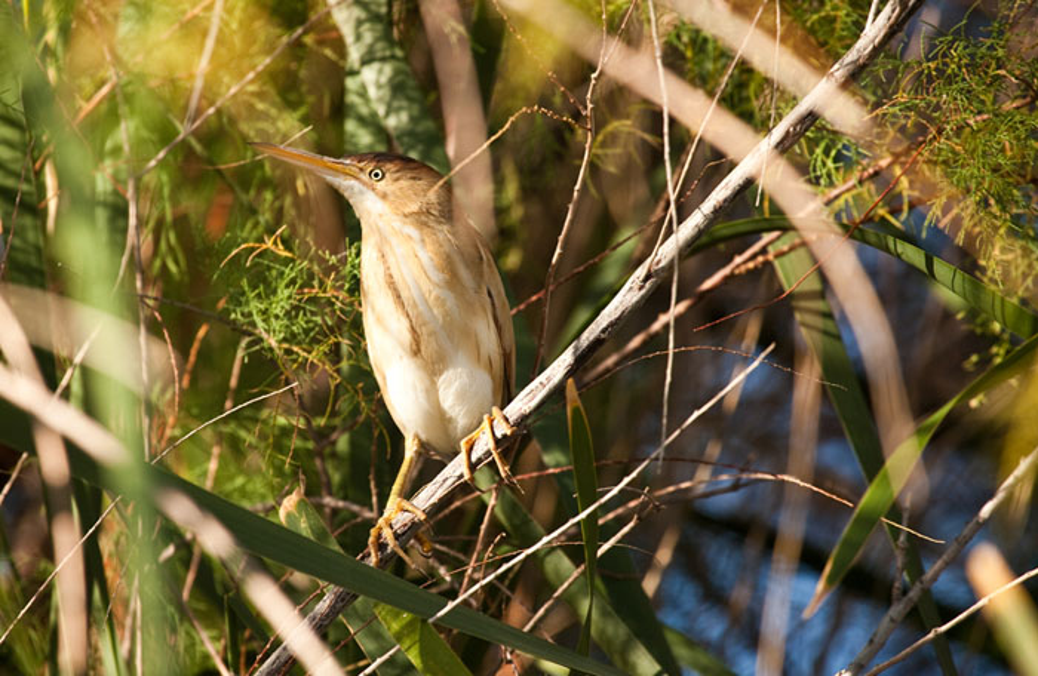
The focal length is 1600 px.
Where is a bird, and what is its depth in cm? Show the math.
Pixel: (424, 315)
Opposite edges: (386, 154), (430, 549)
Size in the image = sqrt((430 - 386)**2 + (549 - 154)**2) = 397 px
Physical size ~ 24.3 cm
Distance from the camera = focal length * physical size / size in the image = 1600 * 24.3 / 397 = 97.9 cm
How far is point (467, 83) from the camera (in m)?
1.02
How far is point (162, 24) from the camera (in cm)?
105.6
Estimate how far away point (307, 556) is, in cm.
67.7
